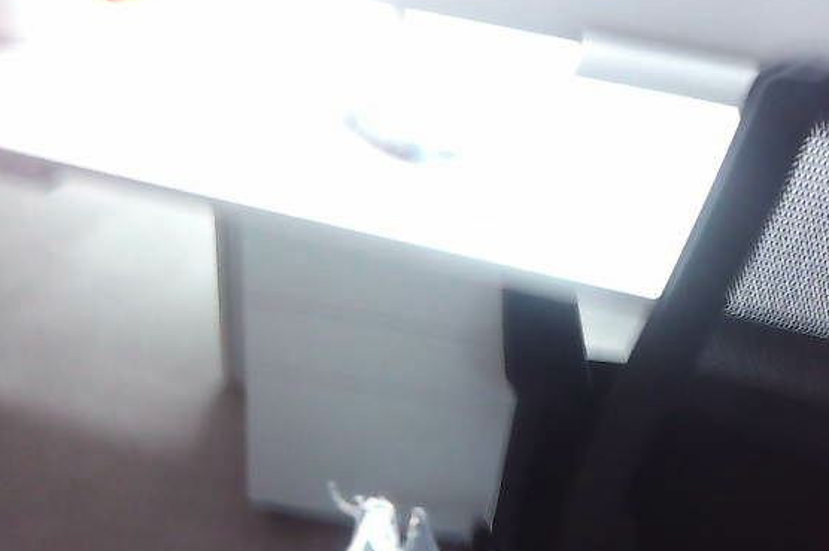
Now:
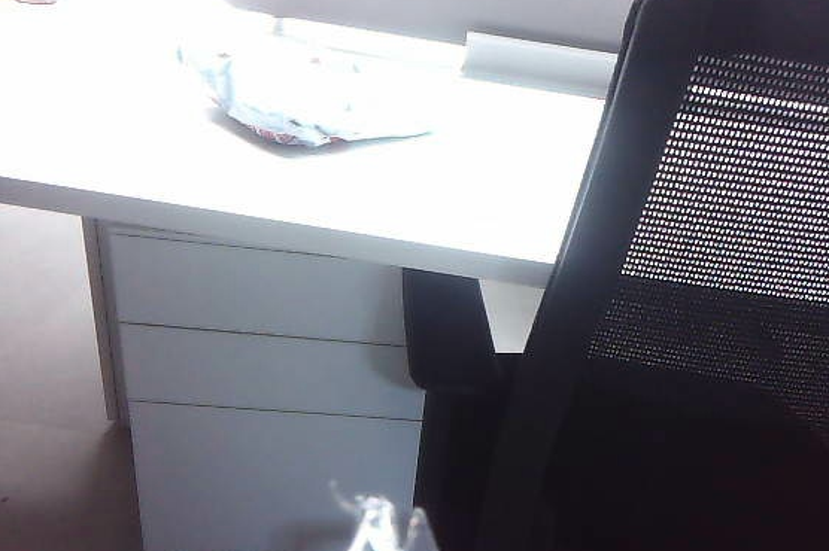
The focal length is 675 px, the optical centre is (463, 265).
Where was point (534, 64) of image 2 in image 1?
[648, 65]
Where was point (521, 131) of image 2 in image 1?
[630, 141]
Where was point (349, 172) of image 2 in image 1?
[462, 181]
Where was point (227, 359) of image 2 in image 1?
[336, 339]
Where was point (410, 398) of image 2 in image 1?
[504, 394]
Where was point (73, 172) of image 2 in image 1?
[221, 173]
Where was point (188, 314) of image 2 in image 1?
[304, 296]
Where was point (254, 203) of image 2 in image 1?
[376, 211]
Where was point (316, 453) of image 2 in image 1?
[410, 431]
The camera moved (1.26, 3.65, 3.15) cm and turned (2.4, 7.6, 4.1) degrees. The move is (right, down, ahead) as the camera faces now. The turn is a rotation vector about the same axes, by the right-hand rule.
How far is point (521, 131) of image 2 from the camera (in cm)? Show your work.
Same point in image 1: (630, 141)
Lens distortion: small
Without the rotation = (630, 141) rotated by (-2.4, -7.6, -4.1) degrees = (529, 164)
Disparity in y = 164 − 131 = 33 px
Pixels from centre = 164 − 265 = -101 px
Depth = (focal length × move down − pixels from centre × move ahead) / disparity = (675 × 3.65 − (-101) × 3.15) / 33 = (2463.75 − (-318.15)) / 33 = 2781.9 / 33 = 84.3 cm
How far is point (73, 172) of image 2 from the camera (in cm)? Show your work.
Same point in image 1: (221, 173)
Lens distortion: small
Without the rotation = (221, 173) rotated by (-2.4, -7.6, -4.1) degrees = (110, 219)
Disparity in y = 219 − 172 = 47 px
Pixels from centre = 219 − 265 = -46 px
Depth = (focal length × move down − pixels from centre × move ahead) / disparity = (675 × 3.65 − (-46) × 3.15) / 47 = (2463.75 − (-144.9)) / 47 = 2608.65 / 47 = 55.5 cm
